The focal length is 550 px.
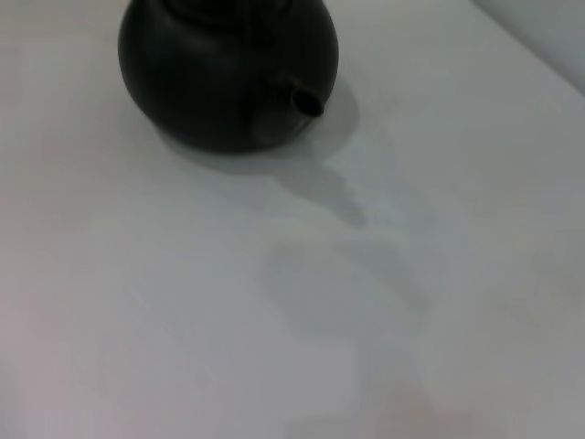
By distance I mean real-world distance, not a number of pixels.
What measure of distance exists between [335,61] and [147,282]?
0.529 ft

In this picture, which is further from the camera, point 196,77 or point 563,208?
point 563,208

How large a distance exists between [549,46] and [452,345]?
0.883ft

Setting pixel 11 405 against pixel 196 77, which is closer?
pixel 11 405

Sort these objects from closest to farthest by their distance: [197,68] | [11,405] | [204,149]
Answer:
[11,405], [197,68], [204,149]

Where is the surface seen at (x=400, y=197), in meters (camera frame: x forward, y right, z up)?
(0.323, 0.060, 0.014)

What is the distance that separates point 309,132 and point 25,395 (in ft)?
0.694

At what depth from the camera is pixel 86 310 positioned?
0.264 m

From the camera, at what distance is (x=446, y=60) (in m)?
0.406

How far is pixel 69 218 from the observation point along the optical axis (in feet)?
0.970

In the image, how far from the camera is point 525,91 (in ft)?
1.290

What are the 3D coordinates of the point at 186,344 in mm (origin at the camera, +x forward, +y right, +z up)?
(257, -52, -57)

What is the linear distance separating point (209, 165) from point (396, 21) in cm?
20.5

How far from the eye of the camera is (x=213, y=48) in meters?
0.274

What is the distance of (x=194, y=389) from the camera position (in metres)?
0.245

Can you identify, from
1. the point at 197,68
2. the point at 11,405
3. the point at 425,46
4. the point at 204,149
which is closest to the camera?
the point at 11,405

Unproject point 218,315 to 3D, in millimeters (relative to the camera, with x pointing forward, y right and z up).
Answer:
(267, -39, -46)

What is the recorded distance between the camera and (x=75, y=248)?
0.935 feet

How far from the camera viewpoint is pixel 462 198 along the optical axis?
32.7 centimetres

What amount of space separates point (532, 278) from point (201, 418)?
18.4 centimetres

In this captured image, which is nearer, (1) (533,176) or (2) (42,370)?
(2) (42,370)

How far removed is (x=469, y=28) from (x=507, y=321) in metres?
0.254

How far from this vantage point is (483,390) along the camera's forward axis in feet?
0.836
